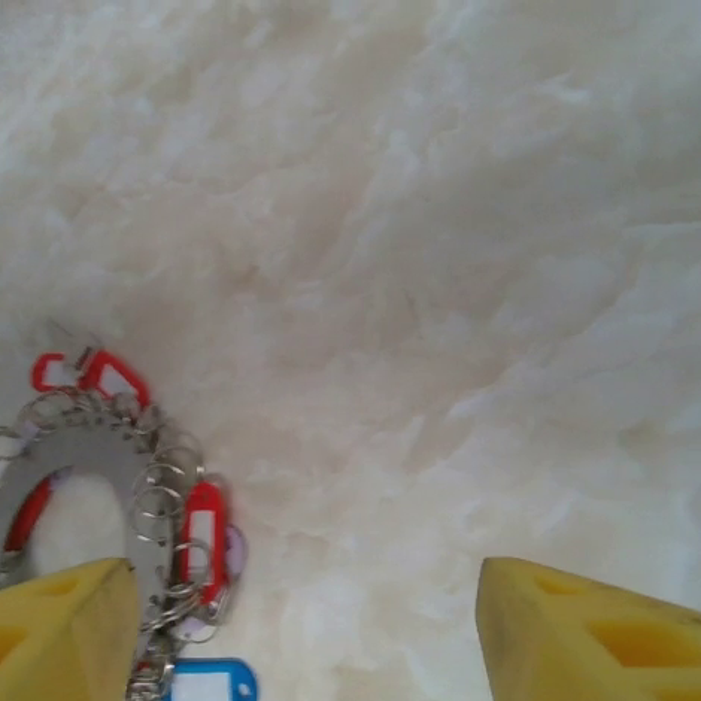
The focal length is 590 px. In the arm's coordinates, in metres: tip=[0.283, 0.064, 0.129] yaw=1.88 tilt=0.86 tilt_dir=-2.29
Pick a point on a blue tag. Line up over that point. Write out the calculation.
Blue tag: pixel (212, 686)
Spot straight below the gripper: (495, 548)
Error right in the image ≈ -0.117 m
Error up in the image ≈ -0.056 m
Image right, in the arm's axes = (cos(yaw), sin(yaw)) = (cos(1.88), sin(1.88)) = (-0.304, 0.953)
Image up, in the arm's axes = (-sin(yaw), cos(yaw)) = (-0.953, -0.304)
Move = error right * image right + error up * image up = -0.117 * (-0.304, 0.953) + (-0.056) * (-0.953, -0.304) = (0.089, -0.094) m
New position = tip + move = (0.283, 0.064) + (0.089, -0.094) = (0.372, -0.030) m
Distance to move = sqrt(0.089^2 + (-0.094)^2) = 0.129 m
Already lined up (within 0.02 m)? 0.129 >= 0.02, so no
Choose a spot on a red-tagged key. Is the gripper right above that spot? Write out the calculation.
Red-tagged key: pixel (206, 513)
Spot straight below the gripper: (495, 548)
Error right in the image ≈ -0.116 m
Error up in the image ≈ 0.013 m
Image right, in the arm's axes = (cos(yaw), sin(yaw)) = (cos(1.88), sin(1.88)) = (-0.304, 0.953)
Image up, in the arm's axes = (-sin(yaw), cos(yaw)) = (-0.953, -0.304)
Move = error right * image right + error up * image up = -0.116 * (-0.304, 0.953) + 0.013 * (-0.953, -0.304) = (0.023, -0.115) m
New position = tip + move = (0.283, 0.064) + (0.023, -0.115) = (0.306, -0.051) m
Distance to move = sqrt(0.023^2 + (-0.115)^2) = 0.117 m
Lined up (within 0.02 m)? 0.117 >= 0.02, so no
